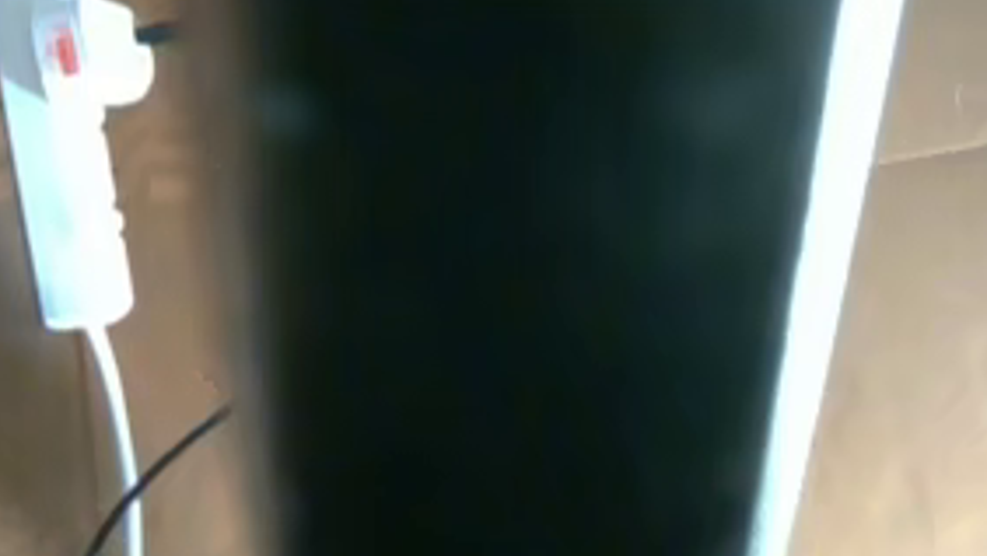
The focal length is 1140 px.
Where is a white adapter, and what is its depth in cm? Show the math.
Location: (71, 57)
Edges: (3, 116), (144, 90)
Size in the image = √((144 − 3)² + (116 − 90)²) = 143 px
Physical size ≈ 6.5 cm
Depth = focal length × physical size / size in the image = 1140 × 6.5 / 143 = 51.8 cm
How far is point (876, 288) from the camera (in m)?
0.924
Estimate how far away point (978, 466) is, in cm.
91.9
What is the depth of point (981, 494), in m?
0.920
